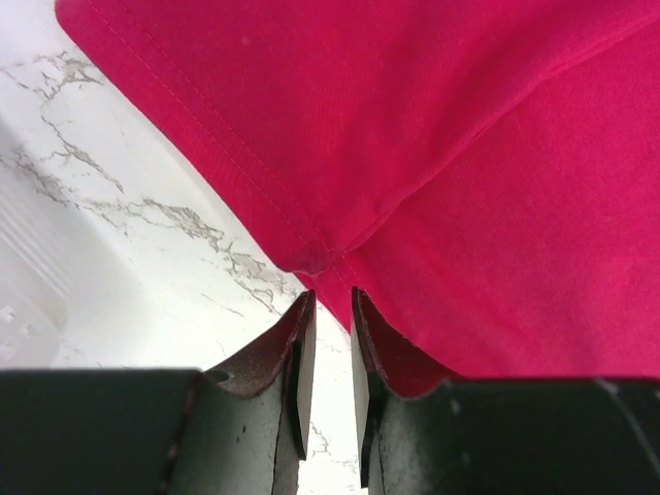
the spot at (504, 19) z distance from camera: 12.4 cm
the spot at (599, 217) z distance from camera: 15.2 cm
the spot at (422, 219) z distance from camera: 16.0 cm
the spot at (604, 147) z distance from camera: 14.1 cm
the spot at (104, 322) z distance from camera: 19.6 cm
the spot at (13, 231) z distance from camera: 17.6 cm
